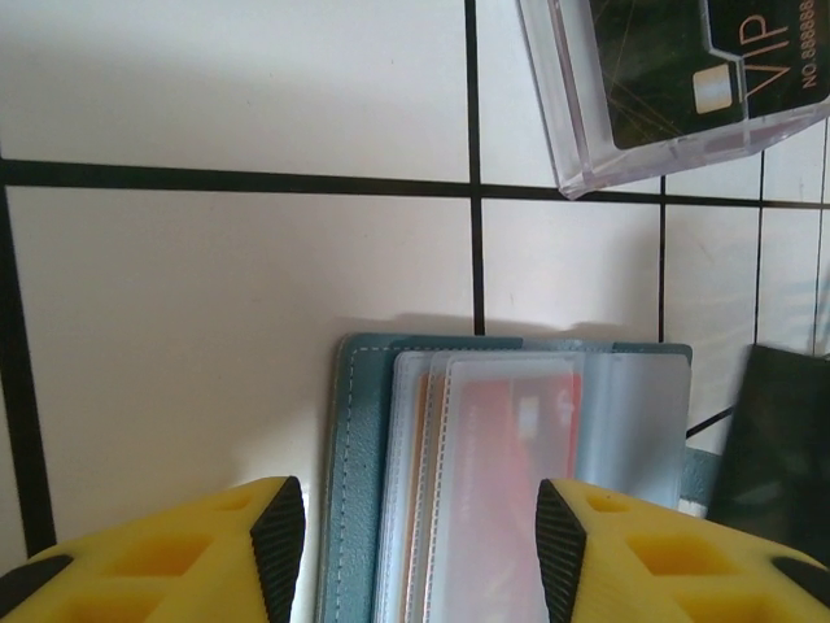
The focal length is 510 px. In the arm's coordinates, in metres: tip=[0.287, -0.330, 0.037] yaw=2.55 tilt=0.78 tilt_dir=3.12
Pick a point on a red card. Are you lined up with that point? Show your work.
Red card: at (512, 454)
Going straight down, the gripper lands at: (355, 468)
Offset right in the picture ~ 0.044 m
Offset up in the picture ~ -0.005 m, ignoring height (the point only appears above the landing spot because of the viewpoint)
Picture right, in the arm's axes = (cos(yaw), sin(yaw)) = (cos(2.55), sin(2.55)) = (-0.830, 0.558)
Picture up, in the arm's axes = (-sin(yaw), cos(yaw)) = (-0.558, -0.830)
Move = offset right * picture right + offset up * picture up = 0.044 * (-0.830, 0.558) + (-0.005) * (-0.558, -0.830) = (-0.034, 0.029) m
Goal = tip + move = (0.287, -0.330) + (-0.034, 0.029) = (0.253, -0.301) m
Distance to move = sqrt((-0.034)**2 + 0.029**2) = 0.045 m
Lined up (within 0.02 m)? 0.045 >= 0.02, so no
